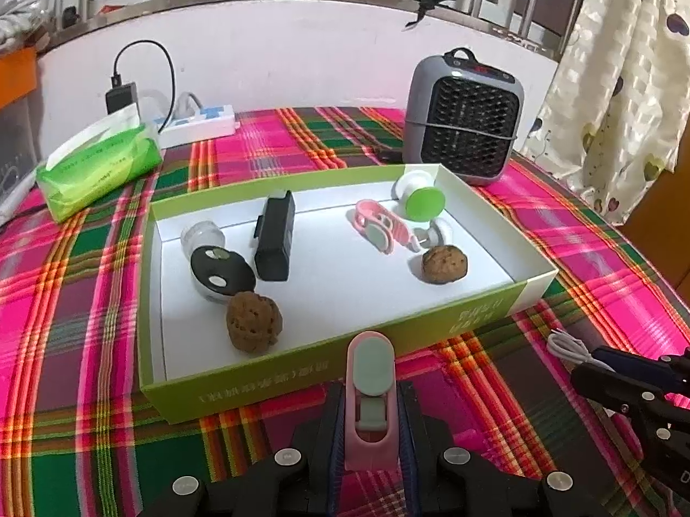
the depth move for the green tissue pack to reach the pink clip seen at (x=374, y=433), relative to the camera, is closer
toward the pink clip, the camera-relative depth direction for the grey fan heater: closer
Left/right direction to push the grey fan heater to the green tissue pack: left.
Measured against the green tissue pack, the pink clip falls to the right in the image.
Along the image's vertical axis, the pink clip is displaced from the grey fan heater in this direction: down.
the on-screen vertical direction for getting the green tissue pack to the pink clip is down
